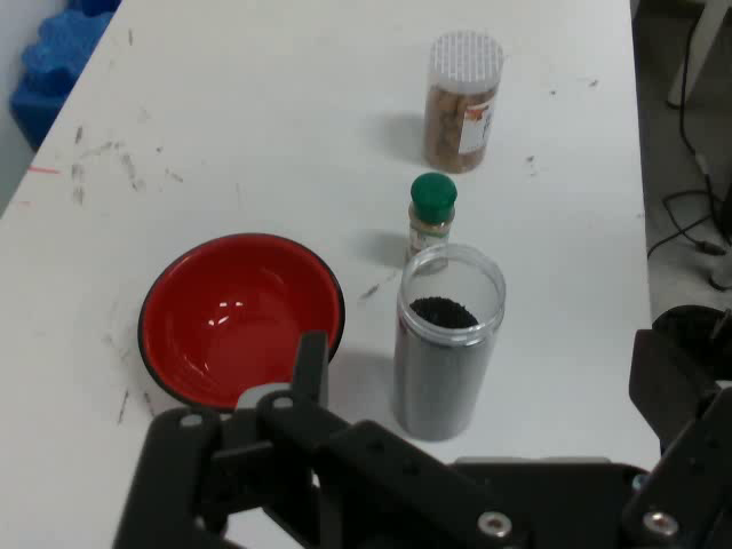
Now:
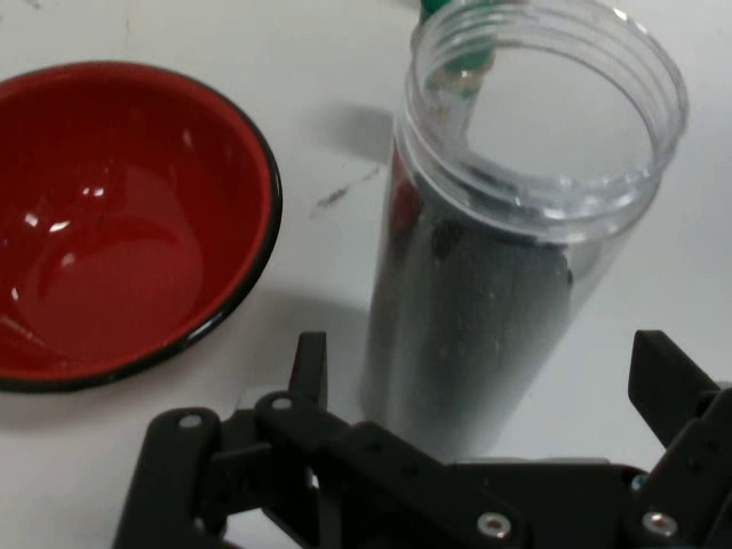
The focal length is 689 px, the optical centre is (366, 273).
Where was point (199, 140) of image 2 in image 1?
[296, 270]
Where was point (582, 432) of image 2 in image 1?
[515, 421]
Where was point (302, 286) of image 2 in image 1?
[356, 346]
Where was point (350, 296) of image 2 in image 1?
[384, 351]
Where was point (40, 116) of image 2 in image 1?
[211, 263]
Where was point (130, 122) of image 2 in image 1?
[257, 262]
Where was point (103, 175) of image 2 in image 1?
[242, 290]
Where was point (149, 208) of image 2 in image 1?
[268, 307]
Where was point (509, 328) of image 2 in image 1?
[456, 375]
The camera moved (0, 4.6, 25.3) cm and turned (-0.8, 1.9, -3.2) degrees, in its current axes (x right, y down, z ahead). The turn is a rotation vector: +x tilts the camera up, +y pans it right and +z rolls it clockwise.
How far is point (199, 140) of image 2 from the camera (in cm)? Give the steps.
Same point in image 1: (296, 270)
Lens distortion: small
Without the rotation = (296, 270) rotated by (0.8, -1.9, 3.2) degrees = (273, 256)
Shift in y = 256 - 140 = 116 px
Pixels from centre = 256 - 273 = -17 px
Depth = (focal length × move down - pixels from centre × move ahead) / shift = (689 × 4.6 - (-17) × 25.3) / 116 = (3169.4 - (-430.1)) / 116 = 3599.5 / 116 = 31.0 cm
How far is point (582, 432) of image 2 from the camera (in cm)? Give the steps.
Same point in image 1: (515, 421)
Lens distortion: small
Without the rotation = (515, 421) rotated by (0.8, -1.9, 3.2) degrees = (483, 417)
Shift in x = 483 - 582 = -99 px
Pixels from centre = 483 - 366 = 117 px
Depth = (focal length × move right - pixels from centre × move ahead) / shift = (689 × 0 - 117 × 25.3) / (-99) = (0 - 2960.1) / (-99) = -2960.1 / (-99) = 29.9 cm
